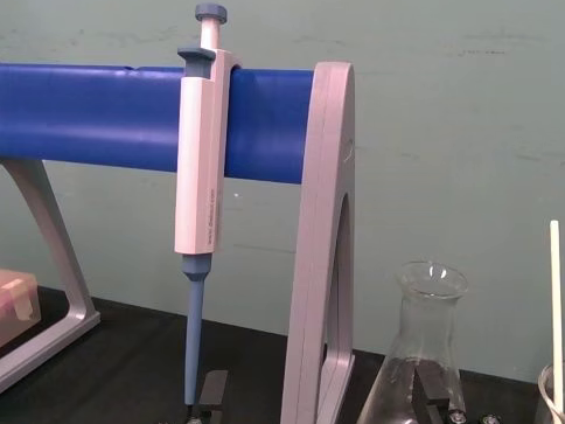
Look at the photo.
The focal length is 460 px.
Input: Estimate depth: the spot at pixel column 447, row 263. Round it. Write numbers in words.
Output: twenty-five inches
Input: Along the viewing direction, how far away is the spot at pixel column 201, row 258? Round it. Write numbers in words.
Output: eleven inches
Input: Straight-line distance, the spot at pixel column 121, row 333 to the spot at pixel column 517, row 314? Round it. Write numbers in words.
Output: twenty inches
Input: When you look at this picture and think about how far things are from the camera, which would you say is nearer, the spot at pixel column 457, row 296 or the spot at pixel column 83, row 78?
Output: the spot at pixel column 457, row 296
